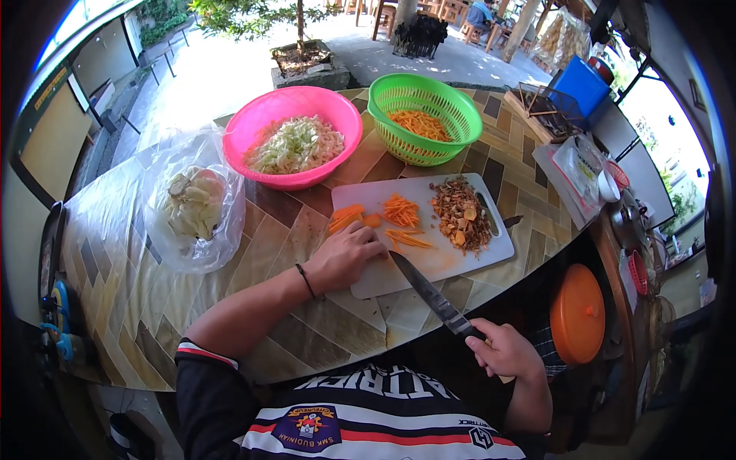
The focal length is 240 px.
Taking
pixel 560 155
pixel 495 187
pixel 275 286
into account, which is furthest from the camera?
pixel 560 155

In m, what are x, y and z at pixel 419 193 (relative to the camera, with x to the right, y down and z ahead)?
(0.102, -0.056, 0.434)

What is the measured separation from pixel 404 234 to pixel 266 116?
37.3 centimetres

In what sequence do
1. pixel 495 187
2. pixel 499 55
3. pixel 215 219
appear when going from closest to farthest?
pixel 215 219 → pixel 495 187 → pixel 499 55

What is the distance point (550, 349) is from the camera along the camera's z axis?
1.498 feet

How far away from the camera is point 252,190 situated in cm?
40.3

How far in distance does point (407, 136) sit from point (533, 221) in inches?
14.78

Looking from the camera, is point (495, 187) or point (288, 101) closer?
point (288, 101)

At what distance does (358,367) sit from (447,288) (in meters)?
0.195

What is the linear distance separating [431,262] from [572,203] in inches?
20.73

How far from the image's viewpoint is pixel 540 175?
21.59 inches

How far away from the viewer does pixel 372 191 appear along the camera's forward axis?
0.426 metres

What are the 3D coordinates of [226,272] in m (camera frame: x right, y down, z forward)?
(-0.225, 0.079, 0.329)

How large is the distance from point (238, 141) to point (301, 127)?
12.6 centimetres

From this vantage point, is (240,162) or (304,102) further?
(304,102)

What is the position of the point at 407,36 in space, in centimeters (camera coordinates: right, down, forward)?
(51.8, -231.7, 219.7)

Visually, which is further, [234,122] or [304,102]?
[304,102]

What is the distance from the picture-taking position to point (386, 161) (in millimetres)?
472

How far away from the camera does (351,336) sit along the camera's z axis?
0.319 meters

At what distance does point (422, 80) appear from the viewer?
1.377 feet

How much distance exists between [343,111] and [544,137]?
703mm

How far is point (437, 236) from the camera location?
39.9 cm

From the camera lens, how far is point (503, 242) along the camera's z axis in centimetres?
41.4
